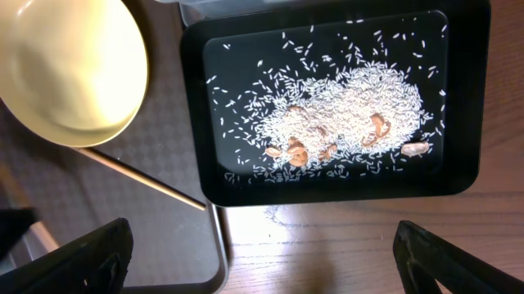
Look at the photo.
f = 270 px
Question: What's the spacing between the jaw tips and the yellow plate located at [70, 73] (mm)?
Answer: Approx. 325 mm.

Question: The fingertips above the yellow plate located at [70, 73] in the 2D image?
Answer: No.

